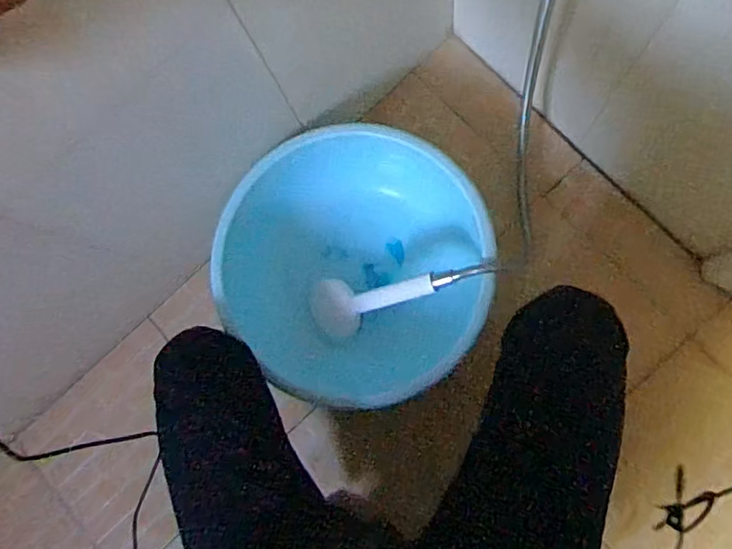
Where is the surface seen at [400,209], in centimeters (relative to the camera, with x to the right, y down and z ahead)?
(5.5, -10.4, 91.8)

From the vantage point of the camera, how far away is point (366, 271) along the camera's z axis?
950 mm

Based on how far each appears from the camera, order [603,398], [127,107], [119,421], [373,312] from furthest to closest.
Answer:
[119,421] → [373,312] → [603,398] → [127,107]

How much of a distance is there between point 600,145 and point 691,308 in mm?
290

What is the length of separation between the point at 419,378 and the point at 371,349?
3.49 inches

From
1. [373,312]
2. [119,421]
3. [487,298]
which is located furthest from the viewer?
[119,421]

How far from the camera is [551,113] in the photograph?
36.38 inches

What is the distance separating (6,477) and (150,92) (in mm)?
649

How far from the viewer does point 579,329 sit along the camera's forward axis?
0.69 meters

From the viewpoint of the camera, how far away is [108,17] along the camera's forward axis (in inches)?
18.72

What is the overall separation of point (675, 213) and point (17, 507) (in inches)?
43.72

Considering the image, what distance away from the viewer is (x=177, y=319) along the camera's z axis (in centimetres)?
97.5

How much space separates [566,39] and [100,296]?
740 millimetres

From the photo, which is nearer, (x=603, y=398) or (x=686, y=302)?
(x=603, y=398)

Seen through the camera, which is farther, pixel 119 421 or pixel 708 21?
pixel 119 421

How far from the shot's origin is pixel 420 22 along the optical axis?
88.0 cm

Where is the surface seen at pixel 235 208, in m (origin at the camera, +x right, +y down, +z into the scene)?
(-0.183, -0.092, 0.806)

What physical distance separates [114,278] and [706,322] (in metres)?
0.89

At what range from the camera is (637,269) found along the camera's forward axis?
90.6 centimetres

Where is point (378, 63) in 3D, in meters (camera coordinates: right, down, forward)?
(0.020, -0.324, 0.883)

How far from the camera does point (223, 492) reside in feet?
2.25

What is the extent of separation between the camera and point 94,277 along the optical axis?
79.8 cm

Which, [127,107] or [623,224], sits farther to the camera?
[623,224]
